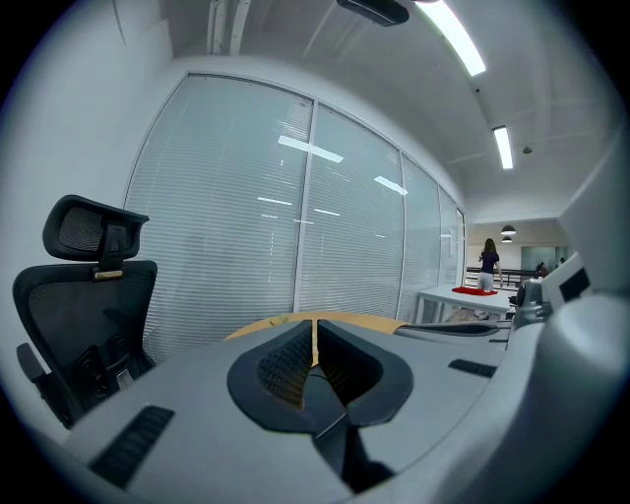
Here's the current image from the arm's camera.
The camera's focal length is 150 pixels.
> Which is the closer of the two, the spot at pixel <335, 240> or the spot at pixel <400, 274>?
the spot at pixel <335, 240>
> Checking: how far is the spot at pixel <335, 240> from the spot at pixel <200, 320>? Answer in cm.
92.3 cm
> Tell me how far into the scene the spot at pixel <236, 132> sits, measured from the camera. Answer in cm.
69.7 cm
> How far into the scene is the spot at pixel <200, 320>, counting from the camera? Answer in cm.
62.7 cm
